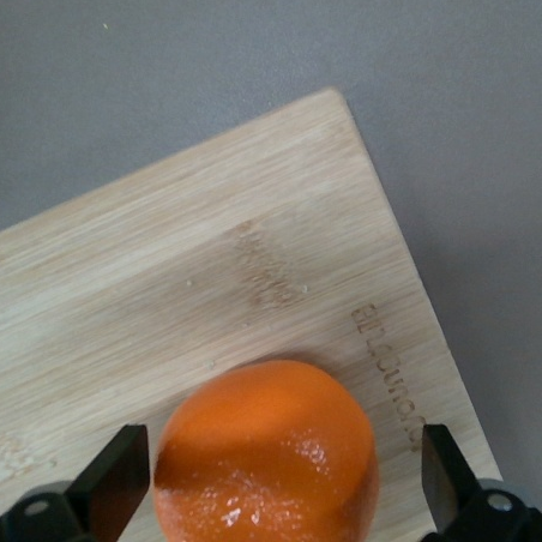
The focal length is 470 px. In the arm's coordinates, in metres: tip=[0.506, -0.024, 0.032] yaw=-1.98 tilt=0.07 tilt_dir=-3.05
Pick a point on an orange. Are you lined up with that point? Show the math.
Orange: at (268, 451)
Spot straight below the gripper: (286, 435)
Gap right in the image ≈ -0.004 m
Gap up in the image ≈ 0.008 m (measured parallel to the ground, though from here the point appears below the landing spot)
Image right, in the arm's axes = (cos(yaw), sin(yaw)) = (cos(-1.98), sin(-1.98)) = (-0.398, -0.917)
Image up, in the arm's axes = (-sin(yaw), cos(yaw)) = (0.917, -0.398)
Move = gap right × image right + gap up × image up = -0.004 × (-0.398, -0.917) + 0.008 × (0.917, -0.398) = (0.009, 0.000) m
Goal = tip + move = (0.506, -0.024) + (0.009, 0.000) = (0.515, -0.024) m
Distance to move = √(0.009² + 0.000²) = 0.009 m
Lined up (within 0.02 m)? 0.009 < 0.02, so yes
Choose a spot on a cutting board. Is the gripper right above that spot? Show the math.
Cutting board: at (252, 247)
Spot straight below the gripper: (286, 435)
Gap right in the image ≈ -0.013 m
Gap up in the image ≈ 0.064 m
Image right, in the arm's axes = (cos(yaw), sin(yaw)) = (cos(-1.98), sin(-1.98)) = (-0.398, -0.917)
Image up, in the arm's axes = (-sin(yaw), cos(yaw)) = (0.917, -0.398)
Move = gap right × image right + gap up × image up = -0.013 × (-0.398, -0.917) + 0.064 × (0.917, -0.398) = (0.064, -0.014) m
Goal = tip + move = (0.506, -0.024) + (0.064, -0.014) = (0.570, -0.038) m
Distance to move = √(0.064² + (-0.014)²) = 0.066 m
Lined up (within 0.02 m)? 0.066 ≥ 0.02, so no
